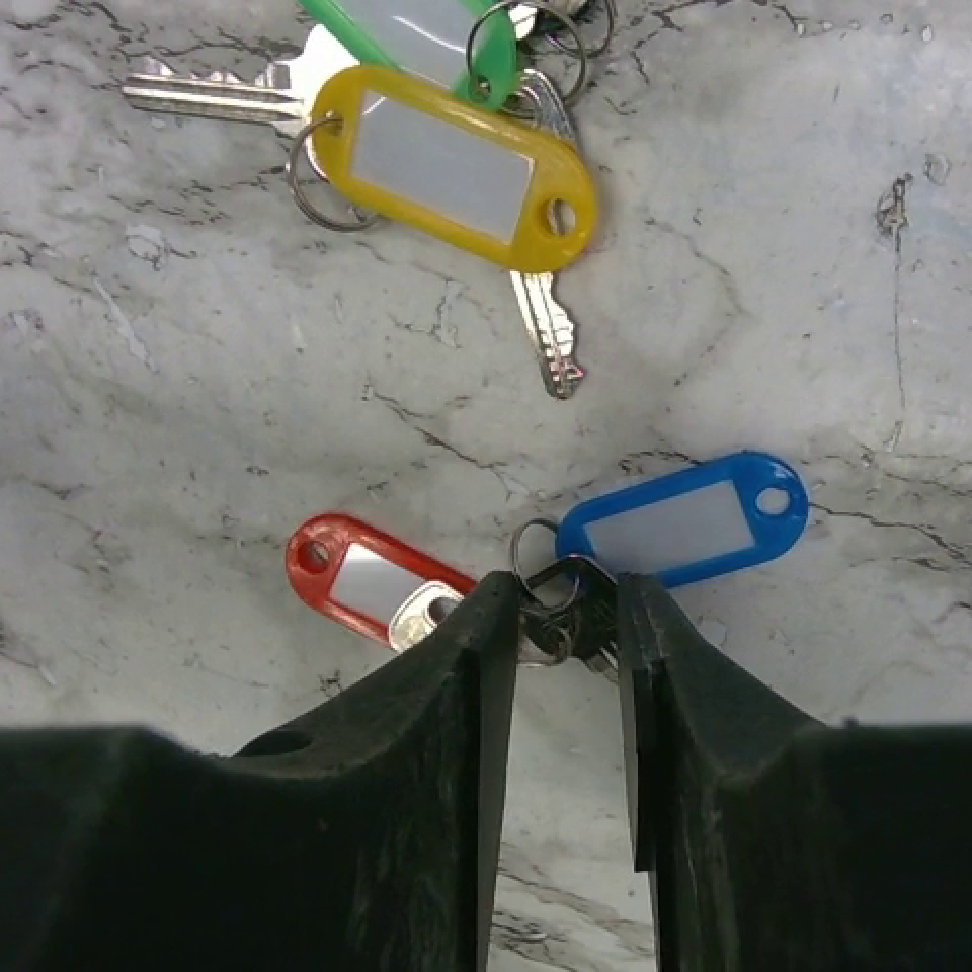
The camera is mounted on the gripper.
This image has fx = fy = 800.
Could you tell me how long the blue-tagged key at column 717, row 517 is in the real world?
Probably 41 mm.
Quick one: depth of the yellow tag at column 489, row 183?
The yellow tag at column 489, row 183 sits about 126 mm away.
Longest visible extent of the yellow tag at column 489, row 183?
That's around 49 mm.
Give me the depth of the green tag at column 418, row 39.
121 mm.
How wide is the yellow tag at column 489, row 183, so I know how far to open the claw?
Looks like 21 mm.
